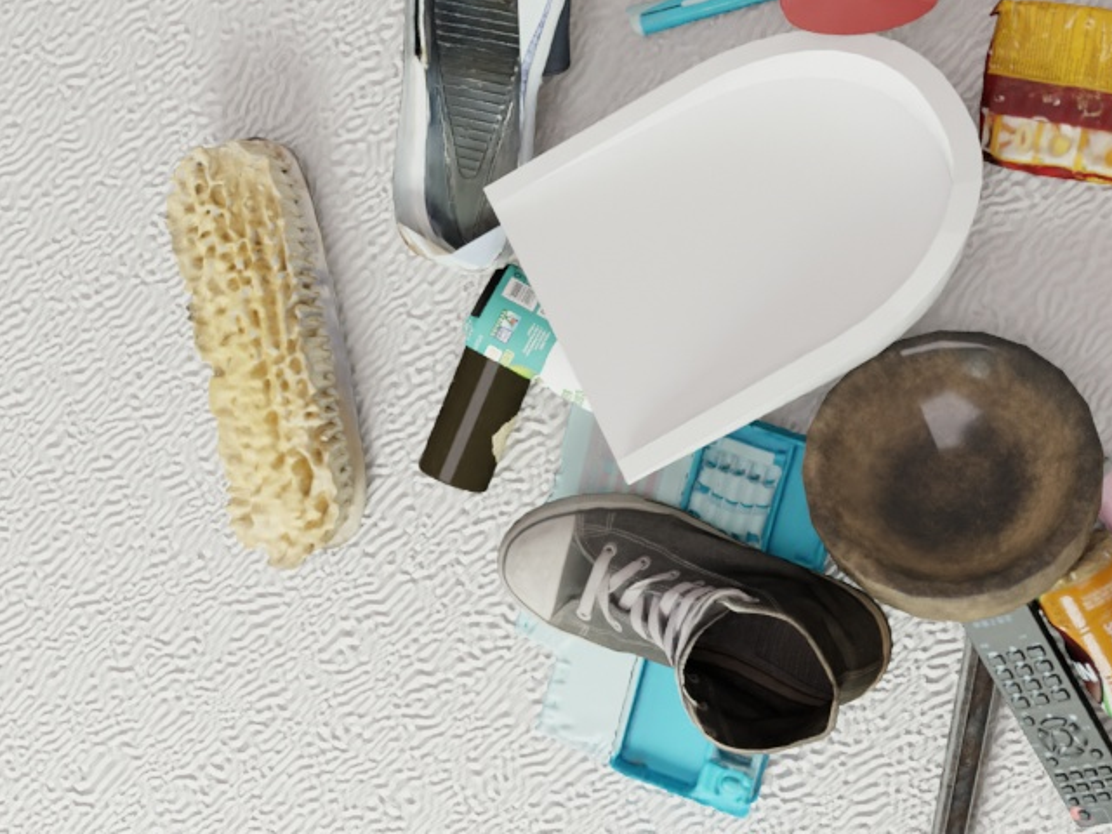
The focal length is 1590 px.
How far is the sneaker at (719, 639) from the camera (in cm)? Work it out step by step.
Opposite edges: (507, 531), (867, 691)
Real span across the view ≈ 21.8 cm
Apparent span = sqrt((867 - 507)^2 + (691 - 531)^2) = 394 px
Distance from the camera = focal length * real span / apparent span = 1590 * 21.8 / 394 = 88.0 cm
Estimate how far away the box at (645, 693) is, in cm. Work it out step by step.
Opposite edges: (760, 421), (668, 794)
Real span across the view ≈ 23.1 cm
Apparent span = sqrt((760 - 668)^2 + (794 - 421)^2) = 384 px
Distance from the camera = focal length * real span / apparent span = 1590 * 23.1 / 384 = 95.6 cm
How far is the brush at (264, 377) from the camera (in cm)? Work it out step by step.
Opposite edges: (229, 143), (313, 555)
Real span across the view ≈ 26.6 cm
Apparent span = sqrt((313 - 229)^2 + (555 - 143)^2) = 420 px
Distance from the camera = focal length * real span / apparent span = 1590 * 26.6 / 420 = 100.7 cm
